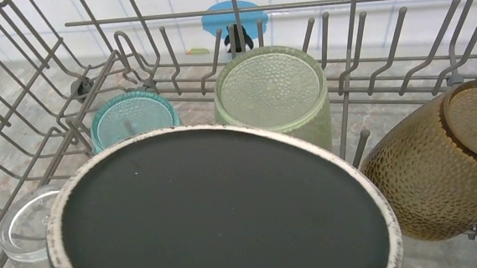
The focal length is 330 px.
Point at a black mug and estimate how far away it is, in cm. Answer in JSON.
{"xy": [225, 238], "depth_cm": 7.1}
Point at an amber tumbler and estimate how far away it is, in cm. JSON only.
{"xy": [422, 171], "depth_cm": 16.1}
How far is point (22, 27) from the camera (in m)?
0.532
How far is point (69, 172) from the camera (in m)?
0.392
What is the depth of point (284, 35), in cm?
42.8
